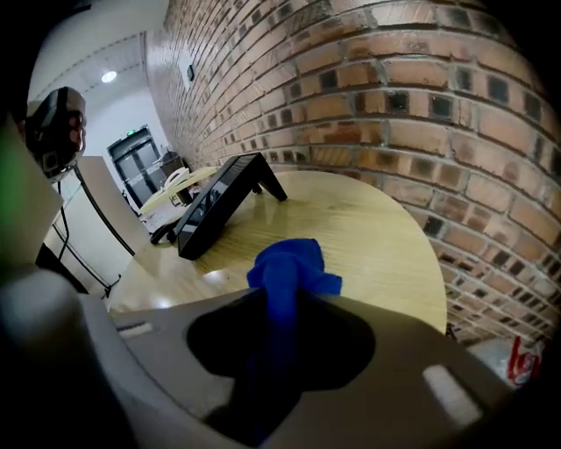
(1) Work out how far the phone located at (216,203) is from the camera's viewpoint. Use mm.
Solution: Approx. 173 millimeters
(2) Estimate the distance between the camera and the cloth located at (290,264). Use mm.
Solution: Approx. 107 millimeters
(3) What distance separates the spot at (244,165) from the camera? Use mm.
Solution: Approx. 189 millimeters
